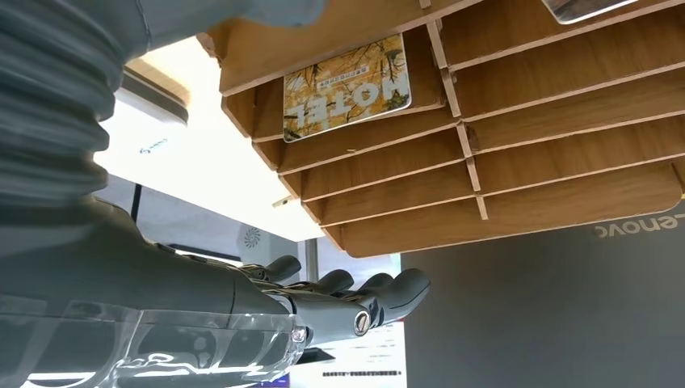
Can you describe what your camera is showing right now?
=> I see a wooden rack divided into slots, with a yellow printed card sitting in it, and the view appears upside down. A dark grey robotic hand and arm reach in from the left. Behind them are a dark surface with a brand name on it and part of a lit screen.
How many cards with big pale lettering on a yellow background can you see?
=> I can see one.
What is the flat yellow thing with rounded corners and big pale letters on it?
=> It's a card printed with the word HOTEL.
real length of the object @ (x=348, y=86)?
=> Approximately 5.5 cm.
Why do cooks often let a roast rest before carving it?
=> Resting helps the meat hold on to its juices, so less runs out when it's sliced.
